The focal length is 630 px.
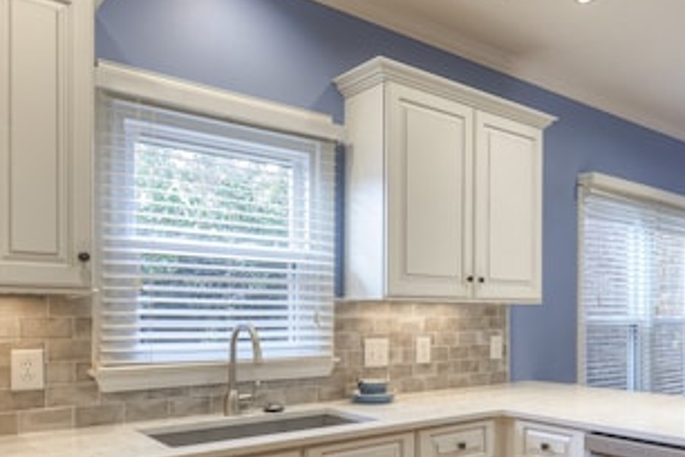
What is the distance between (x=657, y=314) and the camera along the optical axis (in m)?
4.23

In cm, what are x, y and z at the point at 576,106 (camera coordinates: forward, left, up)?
(392, -148, 77)

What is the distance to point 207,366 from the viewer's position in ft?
8.26

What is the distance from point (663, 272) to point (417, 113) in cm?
264

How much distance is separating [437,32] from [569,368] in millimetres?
2043

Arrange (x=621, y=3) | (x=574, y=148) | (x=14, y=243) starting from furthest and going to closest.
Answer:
(x=574, y=148) → (x=621, y=3) → (x=14, y=243)

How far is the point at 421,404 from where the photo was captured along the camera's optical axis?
265 cm

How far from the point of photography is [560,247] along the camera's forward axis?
368 cm

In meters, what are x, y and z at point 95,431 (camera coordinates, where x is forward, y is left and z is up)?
(2.25, 0.79, -0.68)

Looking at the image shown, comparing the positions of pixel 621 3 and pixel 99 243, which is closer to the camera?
pixel 99 243

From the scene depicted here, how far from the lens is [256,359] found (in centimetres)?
258

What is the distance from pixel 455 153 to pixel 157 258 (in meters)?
1.31

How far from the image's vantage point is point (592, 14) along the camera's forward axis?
3.04 m

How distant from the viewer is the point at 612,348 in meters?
3.92

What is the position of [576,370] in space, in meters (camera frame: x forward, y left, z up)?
(3.66, -1.44, -0.87)

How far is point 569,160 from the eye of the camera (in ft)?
12.5

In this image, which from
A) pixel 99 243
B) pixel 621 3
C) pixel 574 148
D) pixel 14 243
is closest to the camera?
pixel 14 243

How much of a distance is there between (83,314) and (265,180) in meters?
0.84

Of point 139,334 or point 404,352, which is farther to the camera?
point 404,352

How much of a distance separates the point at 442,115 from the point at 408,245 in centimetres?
62

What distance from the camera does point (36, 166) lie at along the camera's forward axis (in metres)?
2.09

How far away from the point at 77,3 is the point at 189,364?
120cm

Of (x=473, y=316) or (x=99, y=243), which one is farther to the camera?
(x=473, y=316)
